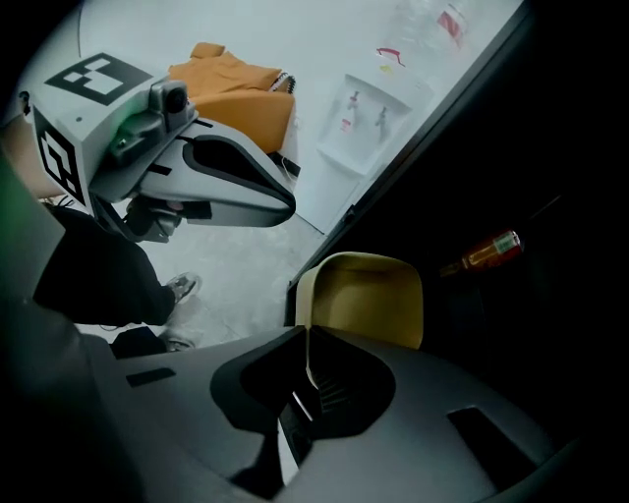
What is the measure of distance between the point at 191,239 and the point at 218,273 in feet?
0.77

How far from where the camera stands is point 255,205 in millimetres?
90

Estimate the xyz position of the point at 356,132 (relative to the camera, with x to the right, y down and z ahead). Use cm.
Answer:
(15.6, -44.0, 44.4)

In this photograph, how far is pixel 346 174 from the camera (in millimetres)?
559

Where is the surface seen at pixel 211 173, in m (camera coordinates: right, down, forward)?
(-0.062, -0.048, 0.074)

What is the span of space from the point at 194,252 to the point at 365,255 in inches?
29.97

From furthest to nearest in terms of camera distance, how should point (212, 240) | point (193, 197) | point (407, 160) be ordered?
point (212, 240) → point (407, 160) → point (193, 197)

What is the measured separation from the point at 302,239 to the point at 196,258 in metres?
0.55

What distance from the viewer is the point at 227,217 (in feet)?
0.29

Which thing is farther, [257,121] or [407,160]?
[257,121]

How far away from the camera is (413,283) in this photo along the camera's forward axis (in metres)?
0.16

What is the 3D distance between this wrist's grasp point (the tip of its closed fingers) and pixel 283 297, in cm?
59.9

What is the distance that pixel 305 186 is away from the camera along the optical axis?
2.302ft

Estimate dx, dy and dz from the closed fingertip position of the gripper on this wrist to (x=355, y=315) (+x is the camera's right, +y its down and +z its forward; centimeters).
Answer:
(5.4, 1.9, 4.9)

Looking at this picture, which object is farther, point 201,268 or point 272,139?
point 272,139

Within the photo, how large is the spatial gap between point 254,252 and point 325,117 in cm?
66.8

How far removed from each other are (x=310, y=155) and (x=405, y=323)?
0.67 m

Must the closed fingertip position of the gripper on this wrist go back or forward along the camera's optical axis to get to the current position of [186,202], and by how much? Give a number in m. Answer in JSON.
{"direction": "back", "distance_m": 0.041}

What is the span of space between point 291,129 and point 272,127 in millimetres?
141

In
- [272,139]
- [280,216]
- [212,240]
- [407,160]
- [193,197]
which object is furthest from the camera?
[272,139]

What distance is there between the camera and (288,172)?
1.06m

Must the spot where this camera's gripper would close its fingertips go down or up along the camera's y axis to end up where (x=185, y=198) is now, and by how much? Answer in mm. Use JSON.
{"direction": "up", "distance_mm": 82}

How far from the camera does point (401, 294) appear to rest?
16.9 centimetres

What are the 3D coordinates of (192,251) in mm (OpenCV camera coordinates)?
(-576, -6, 588)

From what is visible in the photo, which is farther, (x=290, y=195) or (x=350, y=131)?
(x=350, y=131)

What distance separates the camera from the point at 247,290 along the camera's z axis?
2.037 ft

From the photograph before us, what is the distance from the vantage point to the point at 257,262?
687 mm
